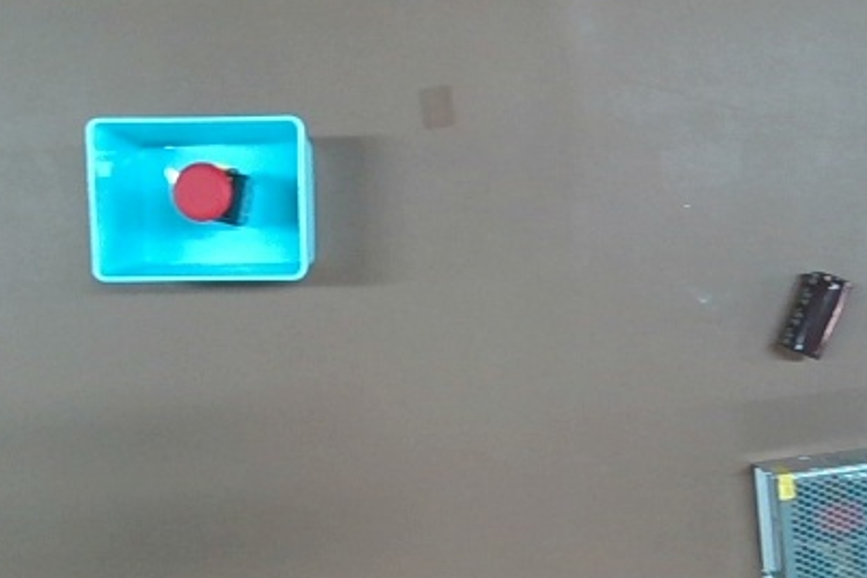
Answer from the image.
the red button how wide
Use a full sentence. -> The physical width of the red button comes out to 1.6in.
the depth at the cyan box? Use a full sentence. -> Along the camera's viewing axis, the cyan box is 22.4in out.
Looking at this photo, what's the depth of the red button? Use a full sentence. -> Along the camera's viewing axis, the red button is 21.5in out.
